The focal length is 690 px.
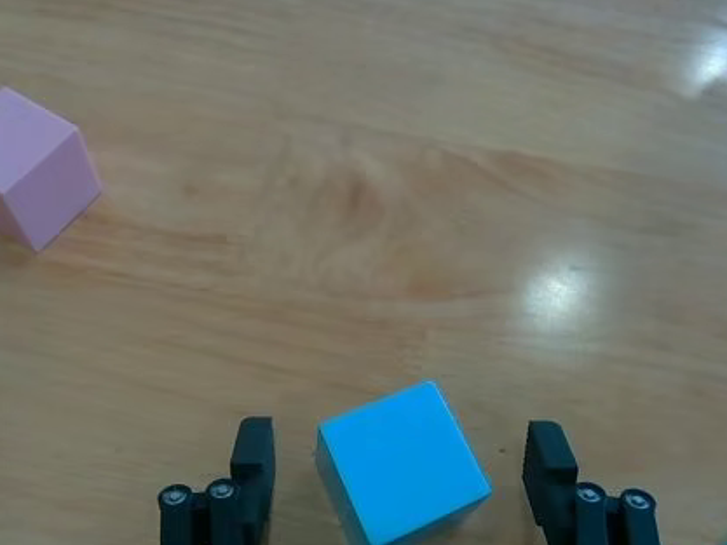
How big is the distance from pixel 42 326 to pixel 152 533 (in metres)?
0.070

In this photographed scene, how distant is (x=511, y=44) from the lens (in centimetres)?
27.6

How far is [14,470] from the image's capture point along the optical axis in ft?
0.579

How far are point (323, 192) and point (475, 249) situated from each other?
5.4 centimetres

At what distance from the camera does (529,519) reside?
180mm

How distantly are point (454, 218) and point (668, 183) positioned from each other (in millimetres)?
81

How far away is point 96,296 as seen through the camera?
20.4 centimetres

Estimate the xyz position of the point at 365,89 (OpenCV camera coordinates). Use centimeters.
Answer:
(0.1, -6.9, 25.6)

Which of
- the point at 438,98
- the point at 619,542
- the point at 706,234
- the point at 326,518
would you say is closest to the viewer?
the point at 619,542

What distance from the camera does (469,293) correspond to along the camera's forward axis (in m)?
0.214

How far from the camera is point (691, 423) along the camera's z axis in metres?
0.197

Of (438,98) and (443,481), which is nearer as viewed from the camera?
(443,481)

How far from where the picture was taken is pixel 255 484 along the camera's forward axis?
15.0 centimetres

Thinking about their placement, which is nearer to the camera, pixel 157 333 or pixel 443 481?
pixel 443 481

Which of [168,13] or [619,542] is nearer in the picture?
[619,542]

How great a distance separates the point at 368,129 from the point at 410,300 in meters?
0.070

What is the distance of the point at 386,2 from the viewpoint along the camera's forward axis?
0.928ft

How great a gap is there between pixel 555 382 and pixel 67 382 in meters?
0.139

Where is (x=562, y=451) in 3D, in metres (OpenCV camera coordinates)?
(0.047, 0.043, 0.162)

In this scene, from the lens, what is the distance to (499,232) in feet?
0.745

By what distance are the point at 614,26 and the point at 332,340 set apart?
0.188 metres

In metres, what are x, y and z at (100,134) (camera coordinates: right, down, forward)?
(-0.091, -0.048, 0.236)

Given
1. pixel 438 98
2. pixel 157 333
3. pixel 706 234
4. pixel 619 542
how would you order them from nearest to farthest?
pixel 619 542 < pixel 157 333 < pixel 706 234 < pixel 438 98
